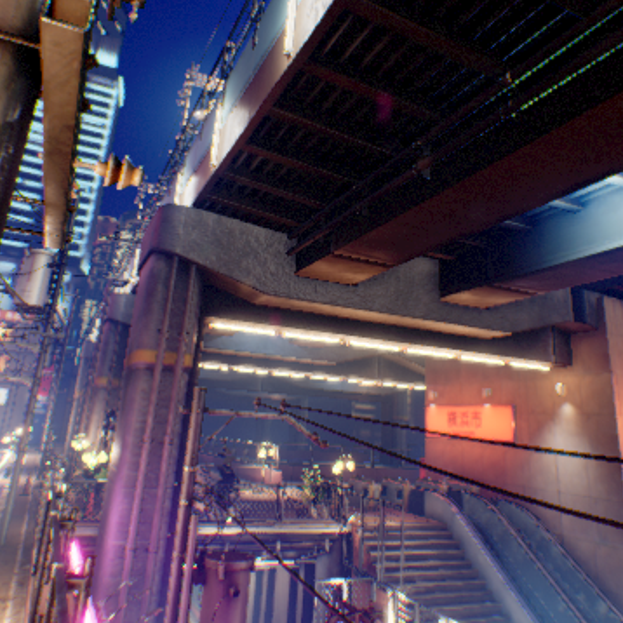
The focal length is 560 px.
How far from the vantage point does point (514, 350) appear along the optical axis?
22.3 meters

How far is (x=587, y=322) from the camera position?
2220cm

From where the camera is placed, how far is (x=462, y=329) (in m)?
20.4

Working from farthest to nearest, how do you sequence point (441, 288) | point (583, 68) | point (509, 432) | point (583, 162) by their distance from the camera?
point (509, 432) > point (441, 288) > point (583, 162) > point (583, 68)

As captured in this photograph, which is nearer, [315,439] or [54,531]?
[54,531]

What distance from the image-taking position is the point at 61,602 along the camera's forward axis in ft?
11.8

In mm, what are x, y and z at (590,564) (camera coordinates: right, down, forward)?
(10356, 9162, 21956)

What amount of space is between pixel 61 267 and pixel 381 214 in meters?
10.3

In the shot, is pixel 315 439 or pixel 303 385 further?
pixel 303 385

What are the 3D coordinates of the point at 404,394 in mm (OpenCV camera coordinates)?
(9961, 8377, 60925)

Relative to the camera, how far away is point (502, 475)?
26481mm

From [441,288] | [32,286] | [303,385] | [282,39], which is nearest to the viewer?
[282,39]

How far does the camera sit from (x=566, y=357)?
76.6 ft

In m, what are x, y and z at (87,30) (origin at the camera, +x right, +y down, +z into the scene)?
(-0.47, -0.59, 1.11)

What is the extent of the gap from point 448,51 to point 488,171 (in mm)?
2272

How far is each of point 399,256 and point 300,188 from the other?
3256 mm

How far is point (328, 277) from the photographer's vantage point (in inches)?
694

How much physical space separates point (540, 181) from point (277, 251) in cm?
894

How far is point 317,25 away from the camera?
821 cm

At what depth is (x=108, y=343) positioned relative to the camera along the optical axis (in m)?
28.6

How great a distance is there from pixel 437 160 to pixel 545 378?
17172mm

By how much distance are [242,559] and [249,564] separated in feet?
0.65

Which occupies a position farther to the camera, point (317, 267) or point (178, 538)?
point (317, 267)
